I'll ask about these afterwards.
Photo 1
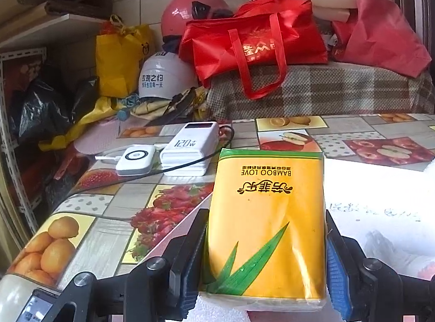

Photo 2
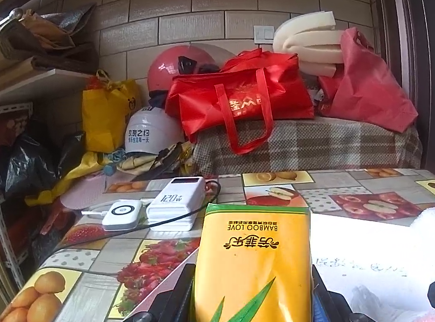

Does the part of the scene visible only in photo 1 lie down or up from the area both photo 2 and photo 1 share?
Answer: down
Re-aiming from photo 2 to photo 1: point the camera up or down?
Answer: down
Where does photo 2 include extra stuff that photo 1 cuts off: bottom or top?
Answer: top
